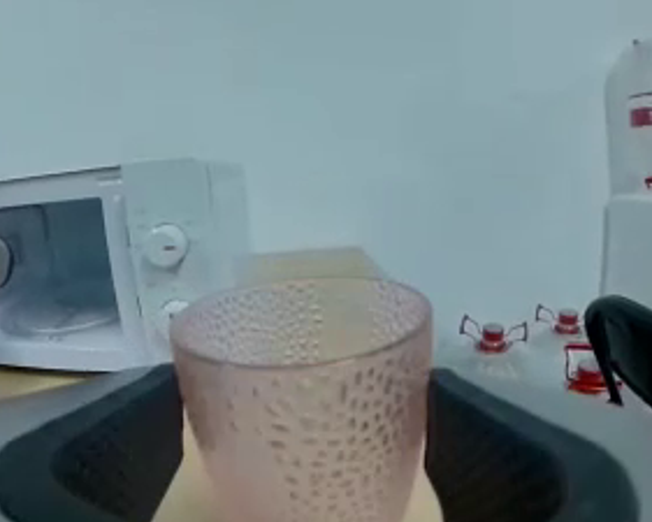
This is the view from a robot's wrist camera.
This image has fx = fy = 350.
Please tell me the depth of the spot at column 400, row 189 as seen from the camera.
Roughly 0.990 m.
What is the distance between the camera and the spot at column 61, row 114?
Roughly 0.899 m.
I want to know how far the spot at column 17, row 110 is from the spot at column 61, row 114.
Roughly 0.210 m.
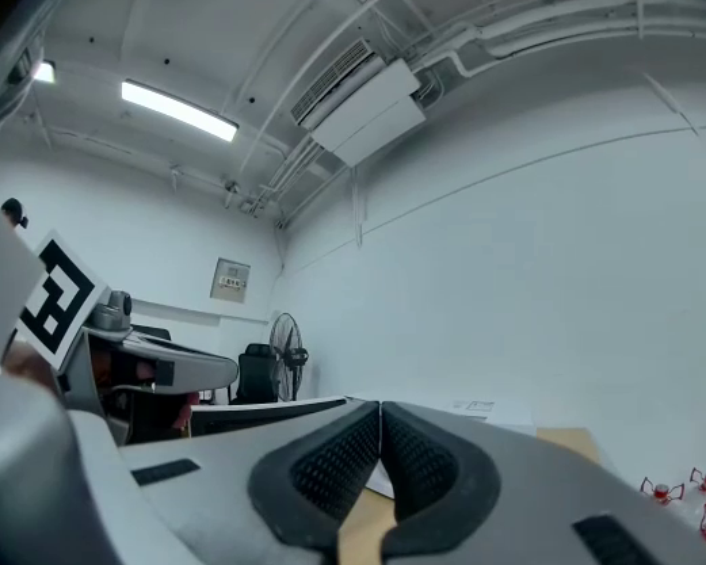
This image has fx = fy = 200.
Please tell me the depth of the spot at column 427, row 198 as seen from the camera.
Roughly 1.332 m.
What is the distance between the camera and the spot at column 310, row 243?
Roughly 2.468 m.
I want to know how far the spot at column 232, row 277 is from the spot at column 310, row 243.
Roughly 1.176 m.
